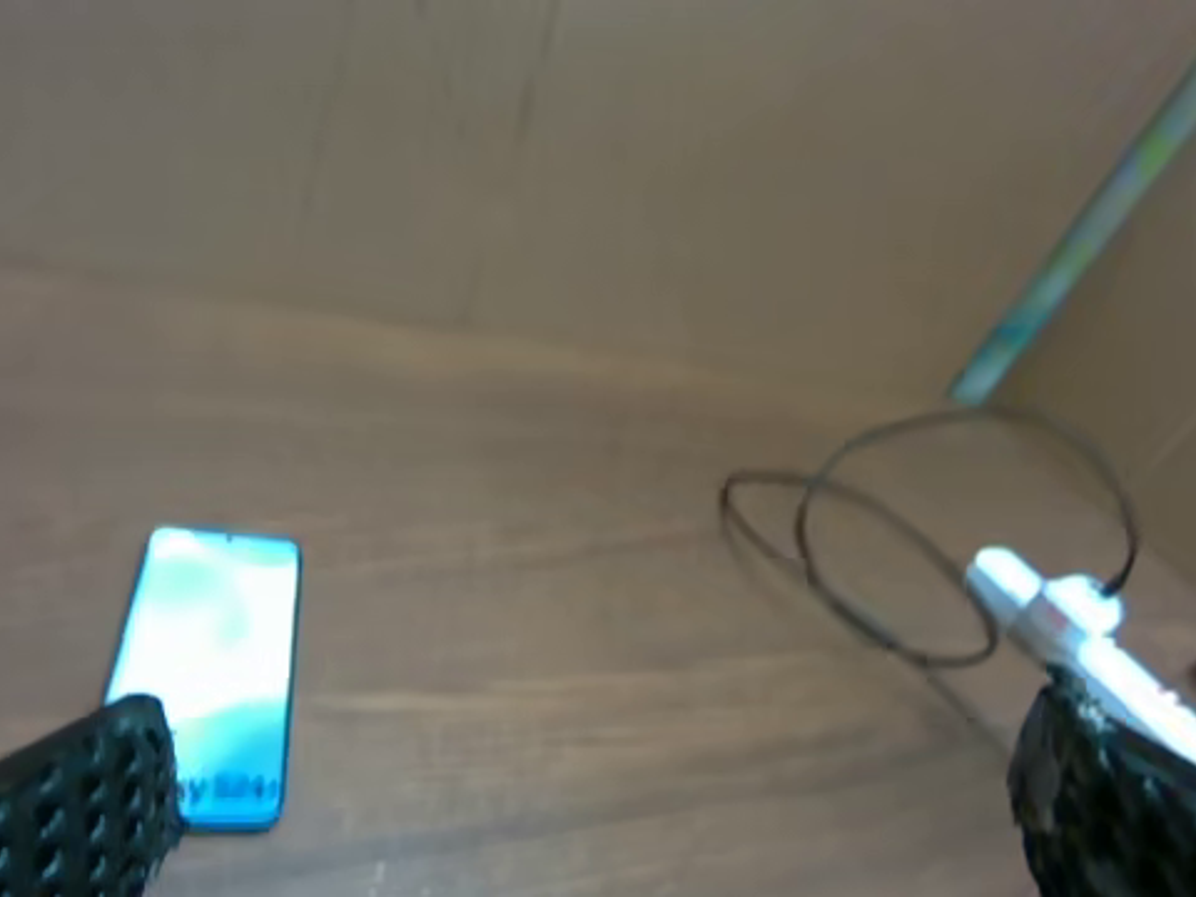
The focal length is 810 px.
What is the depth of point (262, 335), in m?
0.596
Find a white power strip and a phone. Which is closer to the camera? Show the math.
White power strip: pixel (1057, 614), depth ~ 60.3 cm
Phone: pixel (205, 659), depth ~ 35.9 cm
Comparison: 35.9 < 60.3
Answer: phone
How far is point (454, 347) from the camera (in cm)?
68.3
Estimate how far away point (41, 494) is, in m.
0.409
